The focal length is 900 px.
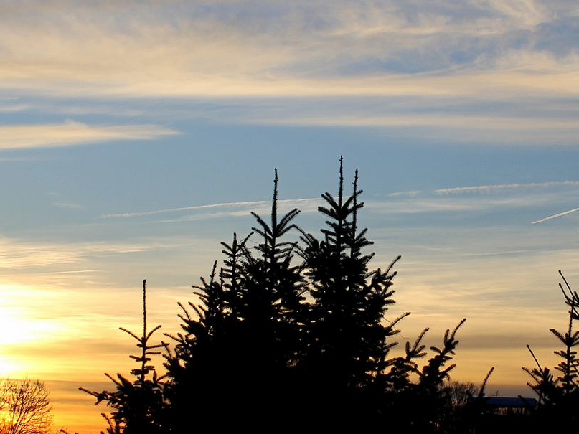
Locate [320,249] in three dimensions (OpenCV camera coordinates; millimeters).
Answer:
(532, 558, 15379)

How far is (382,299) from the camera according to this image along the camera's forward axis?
48.2ft

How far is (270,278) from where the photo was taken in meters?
15.1

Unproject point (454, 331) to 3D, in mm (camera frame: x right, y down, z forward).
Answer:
(2200, 1535, 11789)

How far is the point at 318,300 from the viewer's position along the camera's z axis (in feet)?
49.4

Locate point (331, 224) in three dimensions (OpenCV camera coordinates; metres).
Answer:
(0.72, 0.14, 15.48)

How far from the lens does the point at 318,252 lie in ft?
50.4

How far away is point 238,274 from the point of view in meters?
16.9

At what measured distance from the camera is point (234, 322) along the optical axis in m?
13.6

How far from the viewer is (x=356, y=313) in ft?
47.6

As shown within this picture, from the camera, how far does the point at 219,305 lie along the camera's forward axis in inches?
602

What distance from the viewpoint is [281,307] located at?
15.0m
